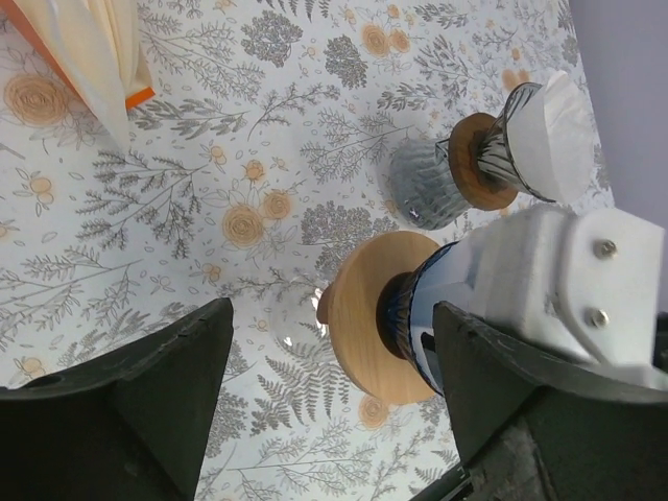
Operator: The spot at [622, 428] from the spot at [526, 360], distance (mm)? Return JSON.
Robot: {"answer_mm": 37}
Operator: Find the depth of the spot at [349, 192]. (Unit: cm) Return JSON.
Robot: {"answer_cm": 44.7}
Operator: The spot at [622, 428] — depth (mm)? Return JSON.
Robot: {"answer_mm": 51}
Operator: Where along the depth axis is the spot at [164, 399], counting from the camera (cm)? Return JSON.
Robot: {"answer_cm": 9.0}
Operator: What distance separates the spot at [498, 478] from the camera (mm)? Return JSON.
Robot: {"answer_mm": 89}
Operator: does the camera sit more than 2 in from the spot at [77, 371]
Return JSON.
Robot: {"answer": true}
